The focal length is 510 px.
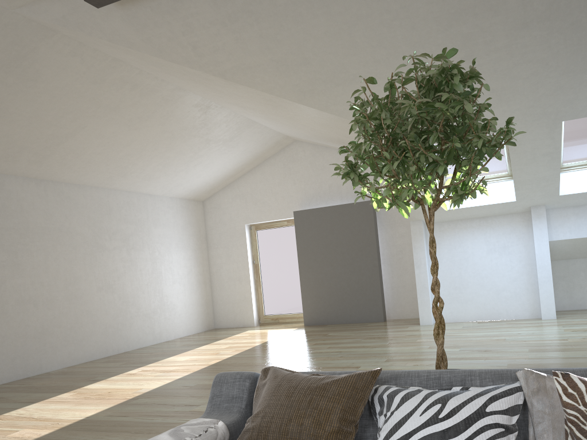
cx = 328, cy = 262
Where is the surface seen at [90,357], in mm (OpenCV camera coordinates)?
(-3696, 1478, 7906)

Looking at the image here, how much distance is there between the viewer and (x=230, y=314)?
10.9 m

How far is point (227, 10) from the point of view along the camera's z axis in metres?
4.47

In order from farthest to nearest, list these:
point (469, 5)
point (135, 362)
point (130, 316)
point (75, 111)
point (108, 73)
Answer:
point (130, 316)
point (135, 362)
point (75, 111)
point (108, 73)
point (469, 5)

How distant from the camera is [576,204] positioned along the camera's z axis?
24.8ft

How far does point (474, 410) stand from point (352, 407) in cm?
43

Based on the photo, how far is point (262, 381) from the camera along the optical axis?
2104mm

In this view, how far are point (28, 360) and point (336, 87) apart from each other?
18.0 feet

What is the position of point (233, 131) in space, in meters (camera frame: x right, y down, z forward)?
(-1.62, -2.22, 8.65)

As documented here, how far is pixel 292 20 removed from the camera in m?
4.55

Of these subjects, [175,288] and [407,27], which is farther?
[175,288]

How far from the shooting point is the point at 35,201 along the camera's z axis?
7.26 m

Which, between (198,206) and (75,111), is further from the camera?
(198,206)

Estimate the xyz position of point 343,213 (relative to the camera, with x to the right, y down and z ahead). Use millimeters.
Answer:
(280, -913, 9522)

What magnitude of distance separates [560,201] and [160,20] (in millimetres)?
5871

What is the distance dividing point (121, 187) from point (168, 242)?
1.53 meters

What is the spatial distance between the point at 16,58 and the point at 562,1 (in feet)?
17.0

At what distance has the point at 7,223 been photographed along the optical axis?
22.5 ft

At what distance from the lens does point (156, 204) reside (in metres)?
9.63

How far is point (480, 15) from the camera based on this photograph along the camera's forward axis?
4.41m

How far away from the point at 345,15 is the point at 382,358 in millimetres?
3582

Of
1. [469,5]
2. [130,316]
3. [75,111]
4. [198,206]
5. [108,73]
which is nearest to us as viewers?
[469,5]

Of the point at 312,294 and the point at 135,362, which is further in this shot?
the point at 312,294
